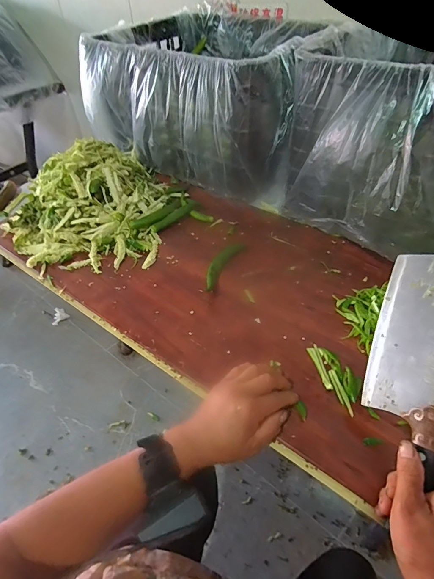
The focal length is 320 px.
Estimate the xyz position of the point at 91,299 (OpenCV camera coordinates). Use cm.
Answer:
(-21.2, 1.7, 54.1)

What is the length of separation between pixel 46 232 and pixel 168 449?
49.1 centimetres

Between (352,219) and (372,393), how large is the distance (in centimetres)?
28.2

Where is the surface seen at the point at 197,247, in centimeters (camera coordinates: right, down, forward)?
(-3.7, -8.1, 61.6)

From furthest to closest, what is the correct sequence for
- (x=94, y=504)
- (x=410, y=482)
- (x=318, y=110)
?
1. (x=318, y=110)
2. (x=94, y=504)
3. (x=410, y=482)

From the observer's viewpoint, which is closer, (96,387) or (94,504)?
(94,504)

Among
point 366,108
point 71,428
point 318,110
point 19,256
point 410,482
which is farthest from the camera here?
point 71,428

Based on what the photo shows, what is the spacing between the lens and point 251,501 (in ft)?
3.17

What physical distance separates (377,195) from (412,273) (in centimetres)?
14.3

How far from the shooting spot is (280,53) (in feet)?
1.80

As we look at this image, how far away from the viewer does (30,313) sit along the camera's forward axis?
1471mm

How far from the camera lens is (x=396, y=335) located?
36.4cm

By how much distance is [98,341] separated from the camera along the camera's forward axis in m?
1.33

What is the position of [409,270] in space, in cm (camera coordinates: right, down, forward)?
(22.4, -2.2, 37.3)

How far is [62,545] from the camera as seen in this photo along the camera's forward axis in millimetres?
292

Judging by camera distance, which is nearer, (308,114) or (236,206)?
(308,114)

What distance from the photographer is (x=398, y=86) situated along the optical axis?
412 millimetres

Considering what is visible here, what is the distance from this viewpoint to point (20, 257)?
2.019 ft

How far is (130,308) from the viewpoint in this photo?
1.705 feet

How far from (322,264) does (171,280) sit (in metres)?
0.27

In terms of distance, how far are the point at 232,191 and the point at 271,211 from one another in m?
0.10

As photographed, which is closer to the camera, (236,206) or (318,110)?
(318,110)

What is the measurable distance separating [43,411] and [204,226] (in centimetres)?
98.1
